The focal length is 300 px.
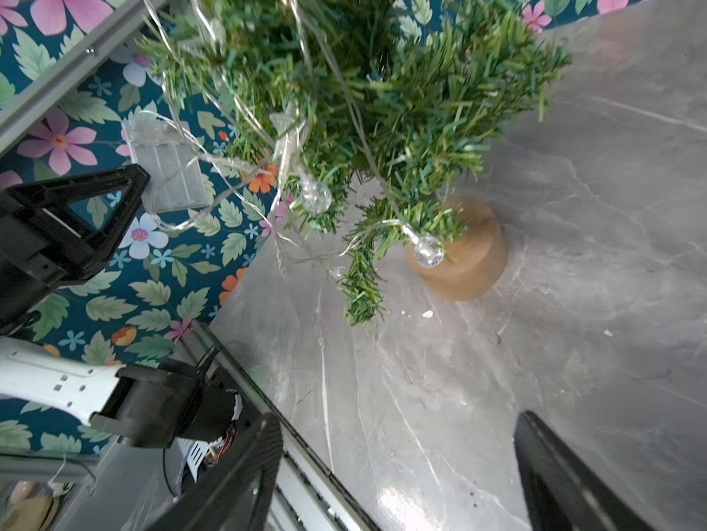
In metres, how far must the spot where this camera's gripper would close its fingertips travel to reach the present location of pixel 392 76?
0.147

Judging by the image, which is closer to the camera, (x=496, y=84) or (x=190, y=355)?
(x=496, y=84)

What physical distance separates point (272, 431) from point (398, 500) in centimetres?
24.5

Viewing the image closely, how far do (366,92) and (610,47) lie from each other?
0.452 metres

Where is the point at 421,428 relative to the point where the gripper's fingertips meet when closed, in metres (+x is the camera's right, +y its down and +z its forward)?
(0.057, 0.103, 0.197)

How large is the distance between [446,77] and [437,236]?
8.5cm

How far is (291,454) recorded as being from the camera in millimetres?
377

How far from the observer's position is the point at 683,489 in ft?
0.548

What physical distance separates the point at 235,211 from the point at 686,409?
0.783m

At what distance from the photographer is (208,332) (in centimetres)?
65.9

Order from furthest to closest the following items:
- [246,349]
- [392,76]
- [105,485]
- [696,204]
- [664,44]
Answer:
[105,485]
[246,349]
[664,44]
[696,204]
[392,76]

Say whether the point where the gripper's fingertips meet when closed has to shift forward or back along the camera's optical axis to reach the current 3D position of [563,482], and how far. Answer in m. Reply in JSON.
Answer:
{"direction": "back", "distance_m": 0.031}

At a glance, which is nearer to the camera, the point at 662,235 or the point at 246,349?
the point at 662,235

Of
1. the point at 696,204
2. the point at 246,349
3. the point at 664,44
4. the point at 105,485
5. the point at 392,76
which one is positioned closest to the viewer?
the point at 392,76

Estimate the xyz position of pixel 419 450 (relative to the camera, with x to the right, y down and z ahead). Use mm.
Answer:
(65, 167, 285)

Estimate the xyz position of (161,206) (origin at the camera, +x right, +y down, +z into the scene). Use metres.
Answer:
(-0.176, -0.051, 0.299)

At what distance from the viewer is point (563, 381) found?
0.767 ft

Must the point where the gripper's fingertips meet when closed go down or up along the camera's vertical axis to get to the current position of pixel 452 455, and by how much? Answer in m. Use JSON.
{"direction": "down", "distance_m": 0.112}

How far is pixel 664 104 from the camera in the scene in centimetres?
28.1

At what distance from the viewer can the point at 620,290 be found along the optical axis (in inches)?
9.26

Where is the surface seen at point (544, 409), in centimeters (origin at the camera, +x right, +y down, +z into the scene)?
(16.2, 11.3, 23.4)

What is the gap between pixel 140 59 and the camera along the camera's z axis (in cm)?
58.5

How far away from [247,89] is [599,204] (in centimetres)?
33.4

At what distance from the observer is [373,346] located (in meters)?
0.378

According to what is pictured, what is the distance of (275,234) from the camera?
26.98 inches

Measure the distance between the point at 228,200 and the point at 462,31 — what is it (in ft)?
2.158

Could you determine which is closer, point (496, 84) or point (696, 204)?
point (496, 84)
